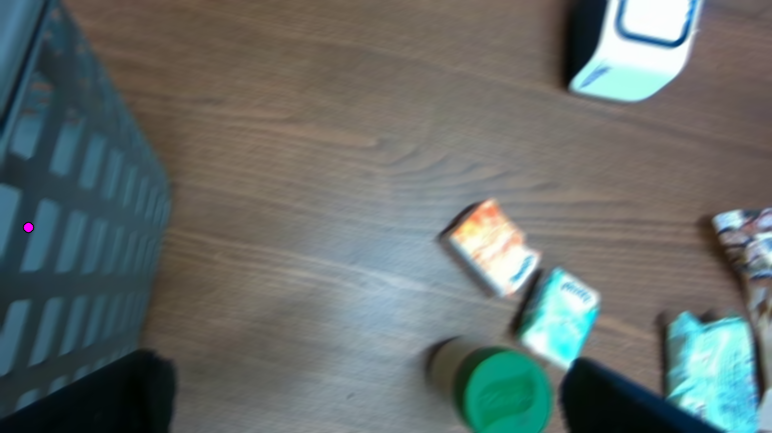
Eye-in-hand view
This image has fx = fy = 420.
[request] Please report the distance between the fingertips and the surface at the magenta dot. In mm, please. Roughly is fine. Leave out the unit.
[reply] 124
